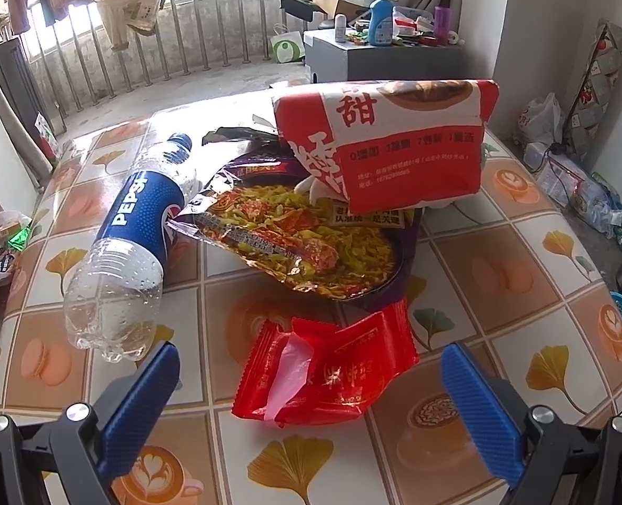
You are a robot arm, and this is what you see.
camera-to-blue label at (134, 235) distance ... 22 centimeters
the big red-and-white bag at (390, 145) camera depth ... 20 centimeters
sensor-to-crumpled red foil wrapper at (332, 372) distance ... 19 centimeters
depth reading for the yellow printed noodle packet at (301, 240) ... 24 centimeters
